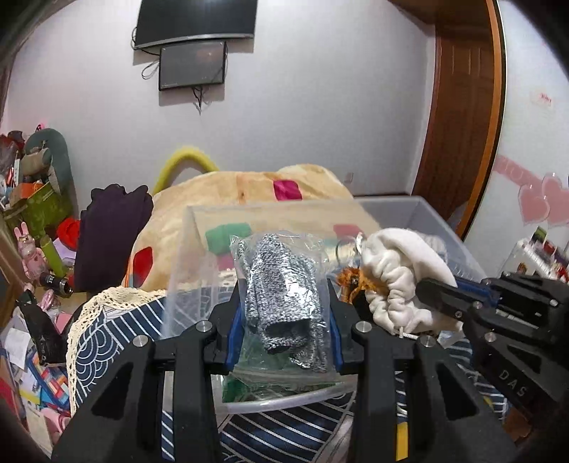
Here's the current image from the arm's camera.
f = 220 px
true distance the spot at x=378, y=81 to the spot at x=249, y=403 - 78.4 in
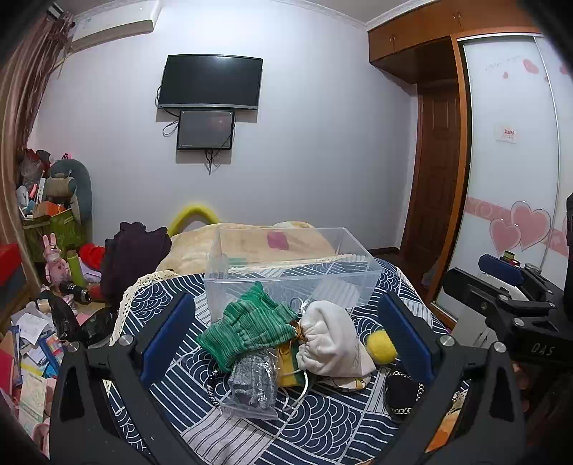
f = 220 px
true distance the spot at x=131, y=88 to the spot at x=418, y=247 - 118.4 in
